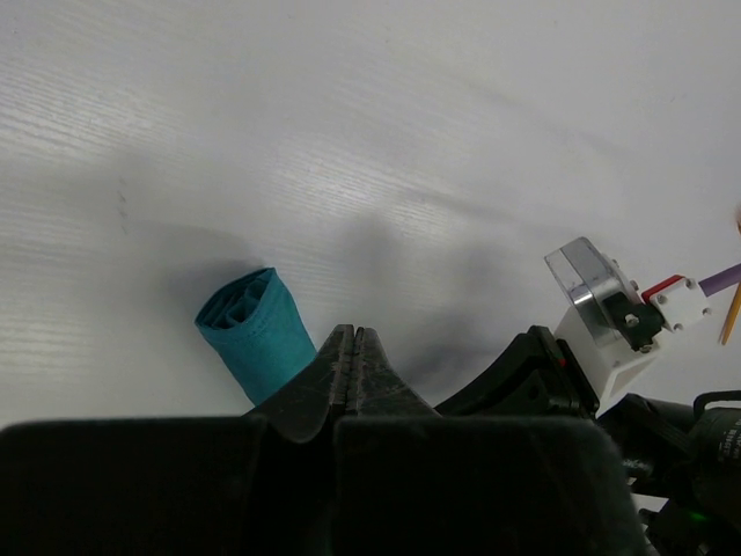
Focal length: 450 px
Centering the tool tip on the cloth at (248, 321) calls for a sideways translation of 57 millimetres left.
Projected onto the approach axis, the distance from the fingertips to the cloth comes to 47 millimetres.
